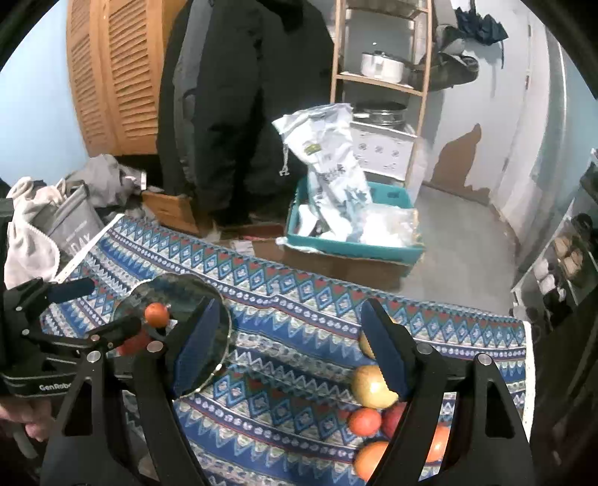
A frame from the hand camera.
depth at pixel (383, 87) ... 74 cm
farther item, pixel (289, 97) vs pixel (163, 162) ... Pixel (163, 162)
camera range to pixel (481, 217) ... 119 cm
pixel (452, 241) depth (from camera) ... 103 cm
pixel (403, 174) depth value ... 67 cm
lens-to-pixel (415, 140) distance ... 58 cm
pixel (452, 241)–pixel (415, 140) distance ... 74 cm
